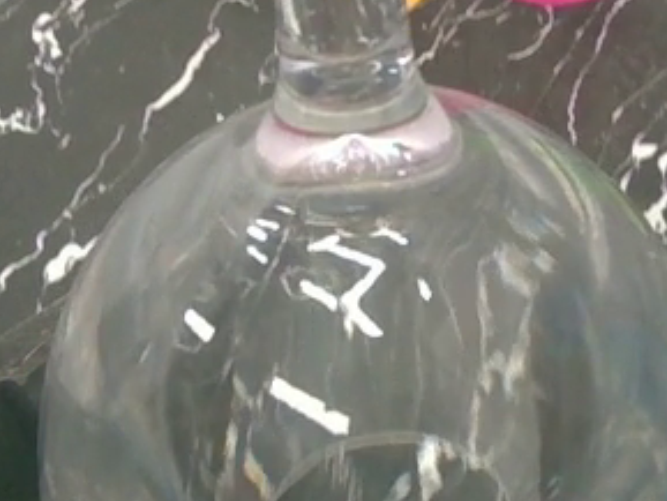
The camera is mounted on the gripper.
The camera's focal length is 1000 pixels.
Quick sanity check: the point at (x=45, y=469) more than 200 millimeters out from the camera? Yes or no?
No
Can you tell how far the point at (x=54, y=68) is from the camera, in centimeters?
50.9 centimeters.
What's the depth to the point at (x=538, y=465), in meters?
About 0.096 meters from the camera.
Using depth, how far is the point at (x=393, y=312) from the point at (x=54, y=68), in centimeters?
Around 44.6 centimeters.
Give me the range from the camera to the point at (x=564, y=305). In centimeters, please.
The point at (x=564, y=305) sits about 10.1 centimeters away.
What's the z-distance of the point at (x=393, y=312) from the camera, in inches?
Depth: 3.9 inches.
